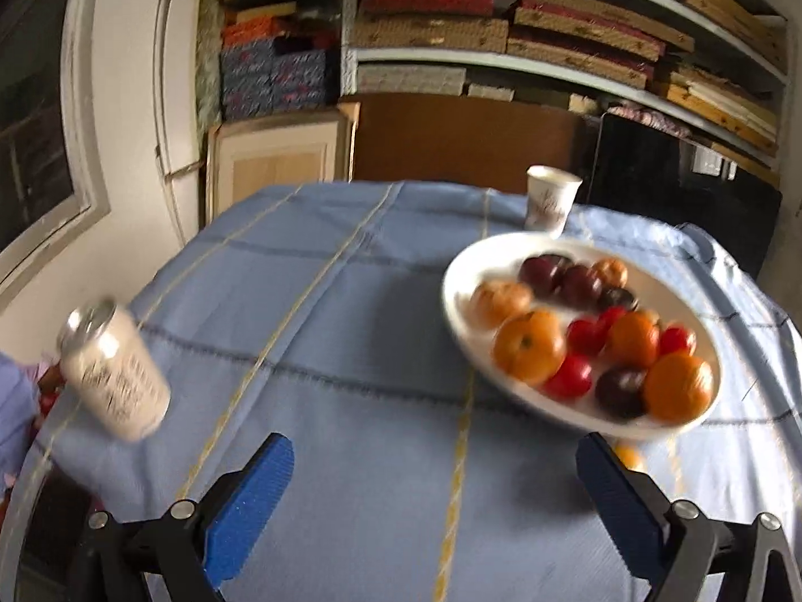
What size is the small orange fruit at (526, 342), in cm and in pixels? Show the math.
Actual size: about 4.1 cm
Edge pixels: (517, 316), (540, 382)
Size in pixels = sqrt((540 - 517)^2 + (382 - 316)^2) = 70 px
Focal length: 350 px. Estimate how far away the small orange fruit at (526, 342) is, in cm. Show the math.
Depth = focal length * actual size / size in pixels = 350 * 4.1 / 70 = 20.5 cm
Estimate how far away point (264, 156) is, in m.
1.083
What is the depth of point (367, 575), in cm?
14.4
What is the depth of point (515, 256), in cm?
34.2
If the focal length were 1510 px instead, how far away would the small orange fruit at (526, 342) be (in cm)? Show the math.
Depth = focal length * actual size / size in pixels = 1510 * 4.1 / 70 = 88.4 cm
